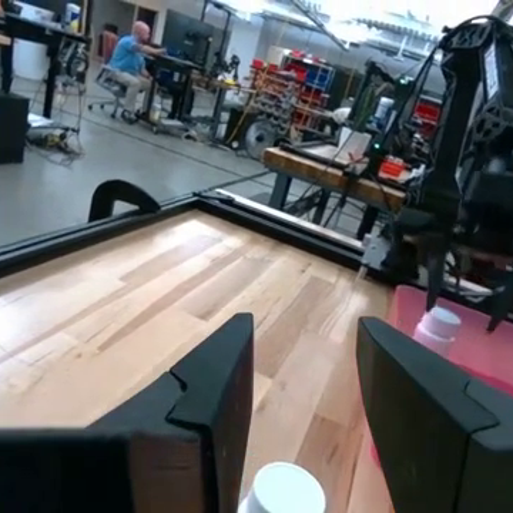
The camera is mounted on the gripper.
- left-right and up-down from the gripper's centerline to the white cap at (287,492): 0.002 meters left; 0.121 meters down
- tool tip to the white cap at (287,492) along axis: 0.070 meters
